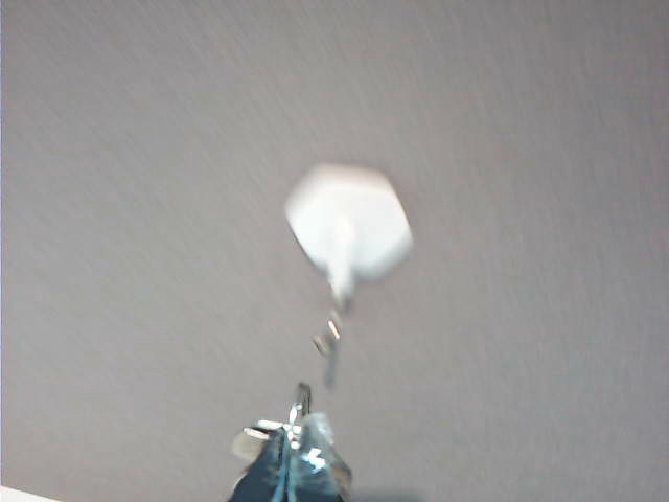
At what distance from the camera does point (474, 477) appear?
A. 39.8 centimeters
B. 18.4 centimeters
B
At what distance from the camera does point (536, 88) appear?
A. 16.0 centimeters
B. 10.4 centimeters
B
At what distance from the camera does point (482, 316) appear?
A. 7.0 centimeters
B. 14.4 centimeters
B
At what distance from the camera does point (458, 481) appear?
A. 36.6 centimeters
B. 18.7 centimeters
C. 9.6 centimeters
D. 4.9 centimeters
B
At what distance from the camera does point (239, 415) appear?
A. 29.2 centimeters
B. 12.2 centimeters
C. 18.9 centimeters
C
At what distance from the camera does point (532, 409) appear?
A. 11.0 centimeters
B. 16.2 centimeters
B
